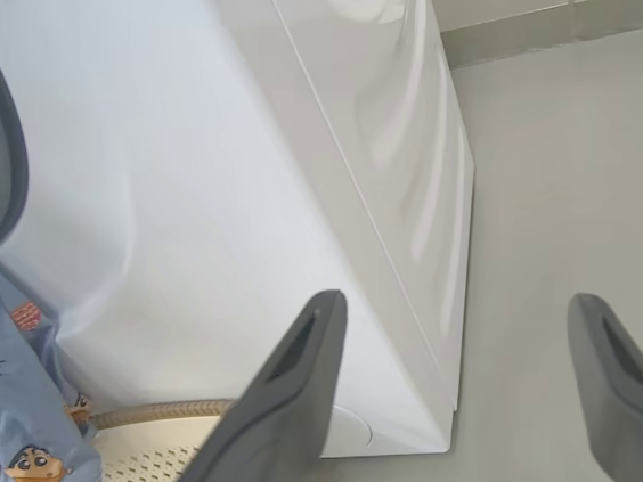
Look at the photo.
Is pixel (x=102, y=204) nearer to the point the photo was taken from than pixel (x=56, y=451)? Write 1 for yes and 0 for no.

1

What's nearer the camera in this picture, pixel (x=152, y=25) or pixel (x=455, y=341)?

pixel (x=152, y=25)

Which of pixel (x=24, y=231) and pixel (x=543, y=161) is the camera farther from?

pixel (x=543, y=161)

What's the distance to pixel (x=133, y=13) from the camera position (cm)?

22.9 cm

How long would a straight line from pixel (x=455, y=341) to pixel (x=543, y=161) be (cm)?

30.8 cm

